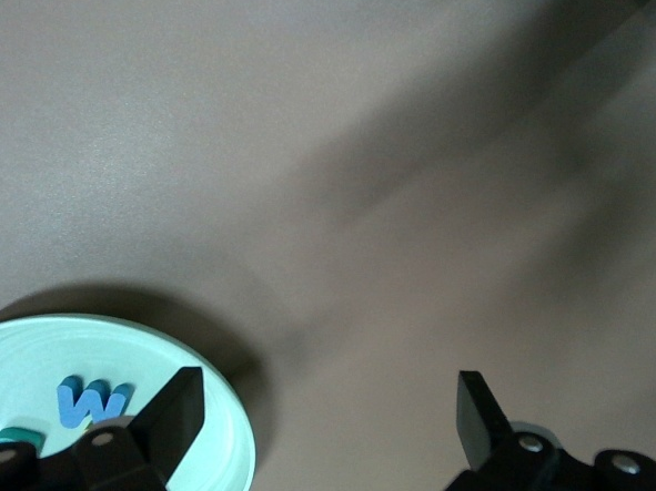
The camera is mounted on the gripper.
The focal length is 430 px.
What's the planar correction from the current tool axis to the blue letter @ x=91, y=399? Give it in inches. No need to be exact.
Left by 6 inches, down by 2 inches.
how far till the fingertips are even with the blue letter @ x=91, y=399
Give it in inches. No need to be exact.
4 inches.
